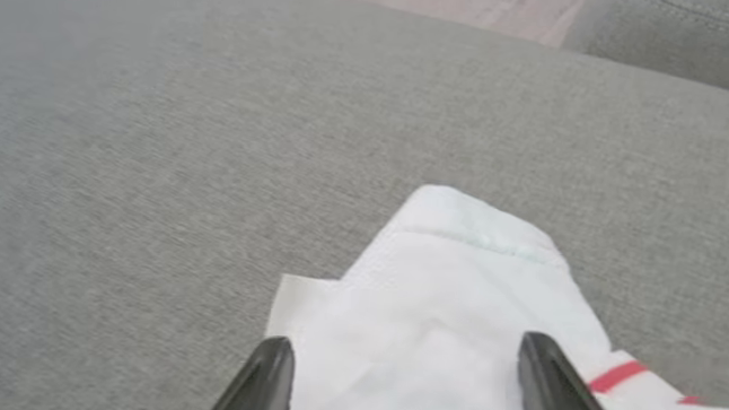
- How far away does the surface at (444, 88) sit from the point where this was shot?
- 24 cm
- Say how far the surface at (327, 326) is from the surface at (449, 322).
- 3 cm
- I'd like the distance from the camera to the surface at (327, 326).
- 13 cm
